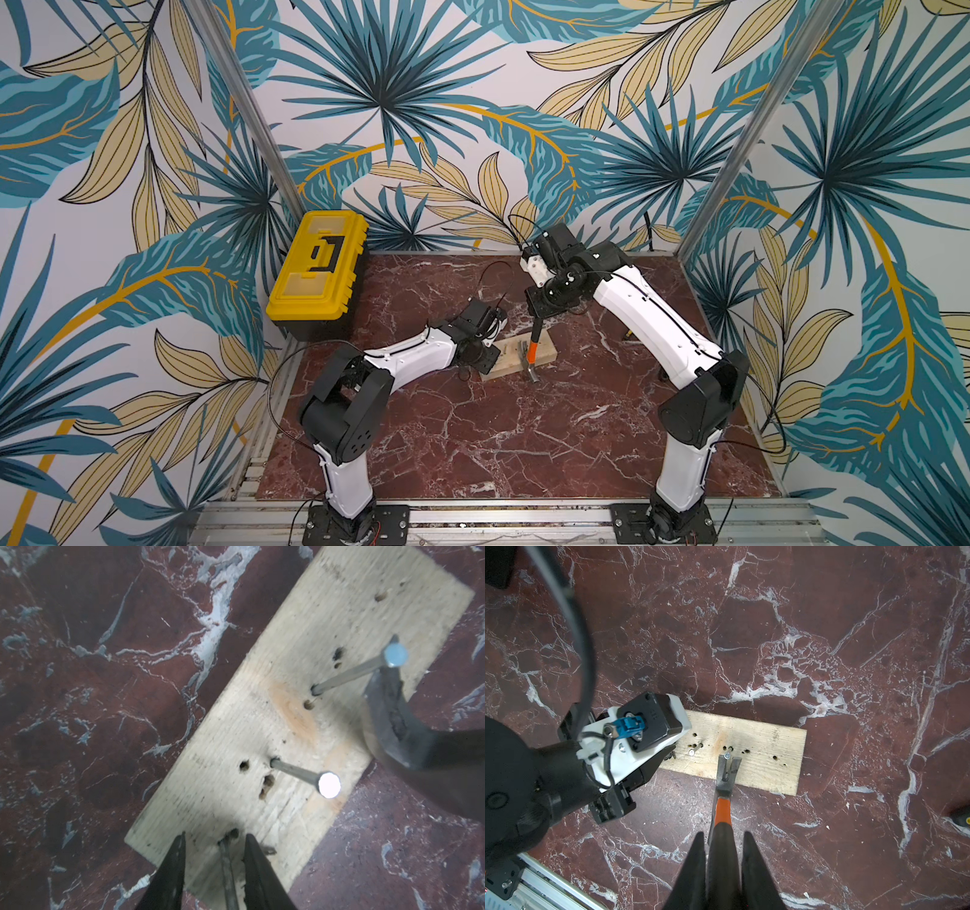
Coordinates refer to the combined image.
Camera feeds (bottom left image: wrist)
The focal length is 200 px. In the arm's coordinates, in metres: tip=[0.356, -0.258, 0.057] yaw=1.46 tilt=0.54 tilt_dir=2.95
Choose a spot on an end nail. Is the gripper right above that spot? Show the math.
End nail: at (227, 863)
Spot straight below the gripper: (214, 839)
Gap right in the picture ≈ 0.004 m
Gap up in the picture ≈ -0.003 m
Picture right, in the arm's axes = (cos(yaw), sin(yaw)) = (cos(1.46), sin(1.46)) = (0.111, 0.994)
Picture up, in the arm's axes = (-sin(yaw), cos(yaw)) = (-0.994, 0.111)
Move = gap right × picture right + gap up × picture up = 0.004 × (0.111, 0.994) + (-0.003) × (-0.994, 0.111) = (0.003, 0.004) m
Goal = tip + move = (0.356, -0.258) + (0.003, 0.004) = (0.359, -0.254) m
Length of the move = √(0.003² + 0.004²) = 0.005 m
Lined up (within 0.02 m)? 0.005 < 0.02, so yes
